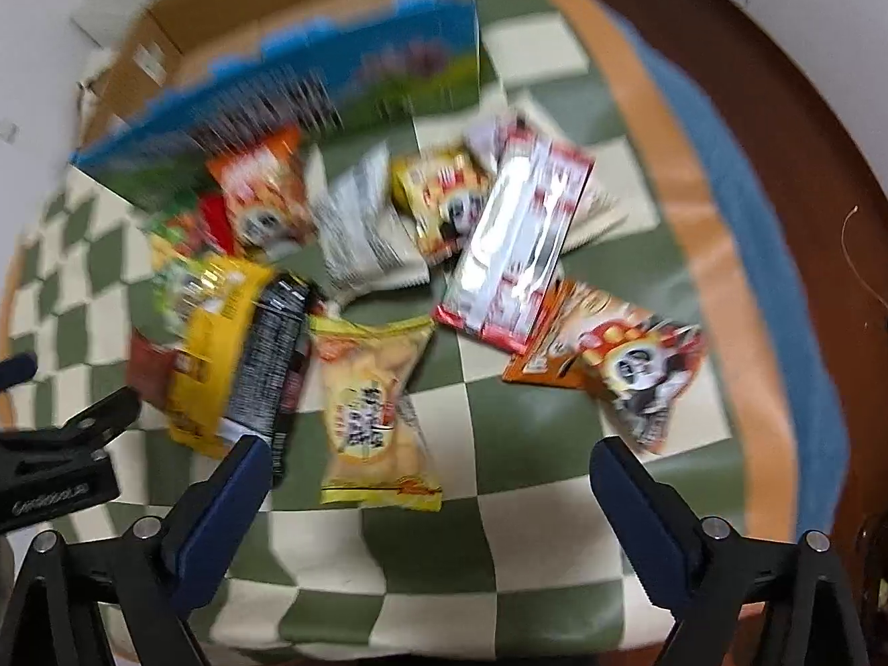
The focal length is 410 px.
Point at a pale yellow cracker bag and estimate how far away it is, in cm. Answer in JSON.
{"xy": [375, 400], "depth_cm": 22.8}
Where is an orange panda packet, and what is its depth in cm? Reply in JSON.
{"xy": [620, 363], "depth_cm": 19.0}
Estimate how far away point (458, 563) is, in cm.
21.2
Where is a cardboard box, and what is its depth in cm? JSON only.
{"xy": [292, 14], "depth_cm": 33.7}
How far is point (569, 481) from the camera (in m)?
0.203
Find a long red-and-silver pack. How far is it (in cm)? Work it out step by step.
Position in the image: (516, 249)
Opposite edges: (479, 221), (560, 252)
Span in pixels = sqrt((560 - 479)^2 + (252 - 221)^2) = 87 px
True span ≈ 5.0 cm
Depth = focal length * true span / span in pixels = 410 * 5.0 / 87 = 23.6 cm
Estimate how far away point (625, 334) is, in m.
0.201
